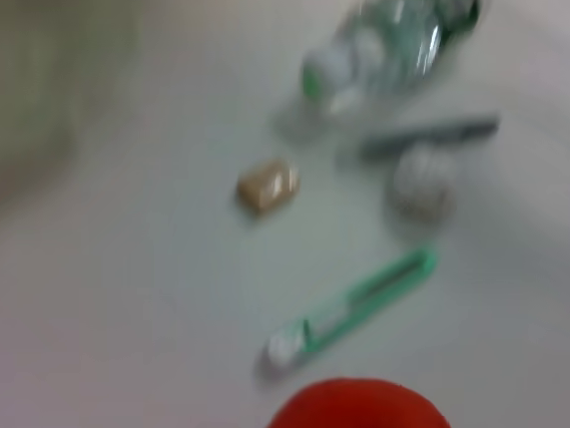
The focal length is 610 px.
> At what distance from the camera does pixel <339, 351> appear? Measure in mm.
326mm
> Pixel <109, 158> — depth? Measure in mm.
346mm
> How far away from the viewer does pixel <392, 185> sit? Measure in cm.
39.9cm
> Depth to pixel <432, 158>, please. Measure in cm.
36.7cm
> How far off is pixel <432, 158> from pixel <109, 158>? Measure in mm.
189mm
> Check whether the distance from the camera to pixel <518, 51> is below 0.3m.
no
